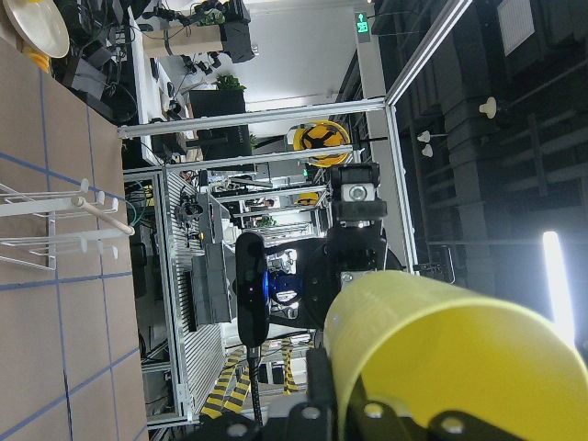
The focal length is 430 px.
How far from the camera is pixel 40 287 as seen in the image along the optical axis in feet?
2.80

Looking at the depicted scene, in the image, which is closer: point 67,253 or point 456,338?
point 456,338

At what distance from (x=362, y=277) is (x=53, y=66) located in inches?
48.24

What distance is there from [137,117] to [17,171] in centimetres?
92.8

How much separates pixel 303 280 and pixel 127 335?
1.16 m

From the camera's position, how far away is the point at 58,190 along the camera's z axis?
0.97 m

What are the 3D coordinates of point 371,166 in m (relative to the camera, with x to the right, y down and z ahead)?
(0.041, -0.030, 0.232)

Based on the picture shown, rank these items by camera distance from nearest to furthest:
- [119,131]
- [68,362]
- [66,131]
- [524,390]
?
[524,390] → [68,362] → [66,131] → [119,131]

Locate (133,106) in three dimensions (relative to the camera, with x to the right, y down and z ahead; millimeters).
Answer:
(-556, -397, 1454)

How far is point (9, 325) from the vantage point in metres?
0.74

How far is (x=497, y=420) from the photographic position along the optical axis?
0.523 ft

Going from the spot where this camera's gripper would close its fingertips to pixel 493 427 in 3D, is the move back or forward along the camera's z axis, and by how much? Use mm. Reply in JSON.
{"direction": "back", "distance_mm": 57}

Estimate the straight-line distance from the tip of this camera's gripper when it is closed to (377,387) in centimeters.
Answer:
4.5

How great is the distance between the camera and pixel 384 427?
106 mm

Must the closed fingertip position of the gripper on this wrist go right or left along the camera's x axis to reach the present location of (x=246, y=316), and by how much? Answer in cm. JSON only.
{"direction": "left", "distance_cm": 5.0}

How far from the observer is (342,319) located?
0.16 m

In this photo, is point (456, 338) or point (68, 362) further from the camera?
point (68, 362)

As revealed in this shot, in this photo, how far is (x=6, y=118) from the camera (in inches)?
31.59

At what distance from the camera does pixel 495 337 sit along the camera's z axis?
158mm

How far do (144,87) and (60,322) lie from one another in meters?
1.46

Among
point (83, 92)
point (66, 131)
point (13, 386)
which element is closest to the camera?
point (13, 386)

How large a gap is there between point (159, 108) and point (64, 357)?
1.65 meters

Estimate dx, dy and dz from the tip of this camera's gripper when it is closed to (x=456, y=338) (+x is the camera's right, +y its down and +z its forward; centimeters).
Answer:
(5.4, -0.9, 1.7)

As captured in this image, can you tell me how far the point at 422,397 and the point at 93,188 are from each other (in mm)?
1168

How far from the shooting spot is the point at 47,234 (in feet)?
2.95

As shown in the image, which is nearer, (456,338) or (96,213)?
(456,338)

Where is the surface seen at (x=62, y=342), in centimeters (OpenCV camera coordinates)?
(-50.1, 25.6, 90.8)
